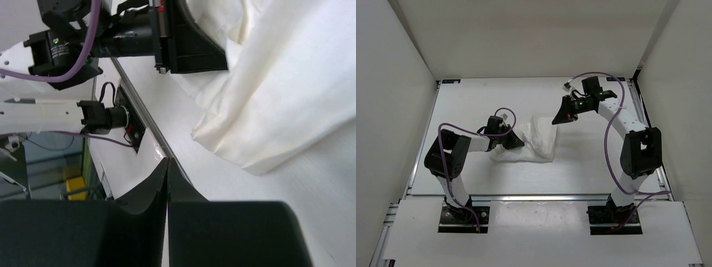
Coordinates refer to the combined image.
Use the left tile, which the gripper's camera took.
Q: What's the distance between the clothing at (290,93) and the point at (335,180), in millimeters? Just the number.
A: 103
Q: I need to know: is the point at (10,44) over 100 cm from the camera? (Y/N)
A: N.
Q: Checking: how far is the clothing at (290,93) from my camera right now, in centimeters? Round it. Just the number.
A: 23
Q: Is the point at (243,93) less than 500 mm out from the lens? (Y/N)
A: Y.
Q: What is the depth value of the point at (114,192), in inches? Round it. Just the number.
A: 37
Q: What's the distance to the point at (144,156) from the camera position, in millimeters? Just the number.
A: 605
